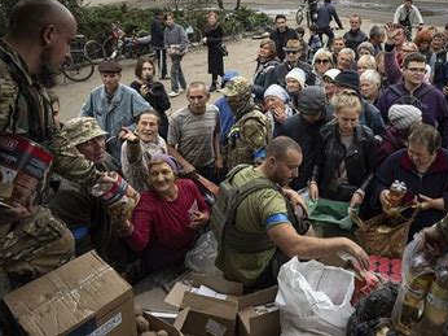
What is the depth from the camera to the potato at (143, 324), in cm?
220.1
